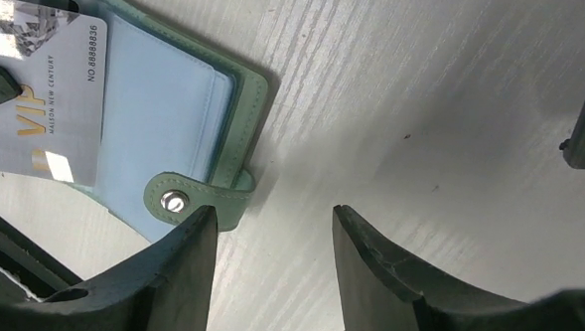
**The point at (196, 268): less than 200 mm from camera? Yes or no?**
yes

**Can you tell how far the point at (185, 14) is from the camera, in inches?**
about 6.5 in

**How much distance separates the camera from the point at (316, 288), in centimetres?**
about 18.5 cm

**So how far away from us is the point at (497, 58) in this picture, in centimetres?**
about 13.1 cm

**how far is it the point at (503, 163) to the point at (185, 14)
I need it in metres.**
about 0.127 m

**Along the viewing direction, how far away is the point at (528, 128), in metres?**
about 0.134 m

